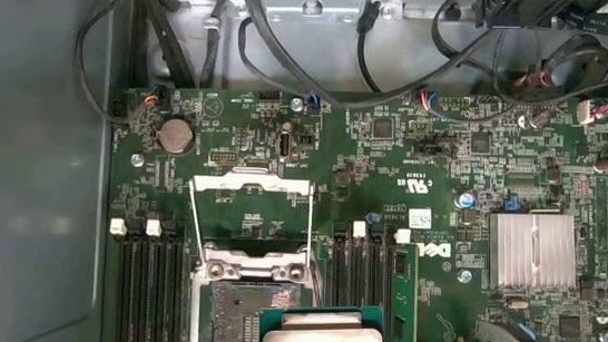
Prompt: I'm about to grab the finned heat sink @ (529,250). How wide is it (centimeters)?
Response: 4.5cm

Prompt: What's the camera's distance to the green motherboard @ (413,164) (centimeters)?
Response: 26.2cm

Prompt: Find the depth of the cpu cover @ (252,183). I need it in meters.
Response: 0.261m

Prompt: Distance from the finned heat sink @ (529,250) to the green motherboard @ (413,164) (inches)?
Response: 3.2in

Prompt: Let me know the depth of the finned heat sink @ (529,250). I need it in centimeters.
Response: 24.8cm

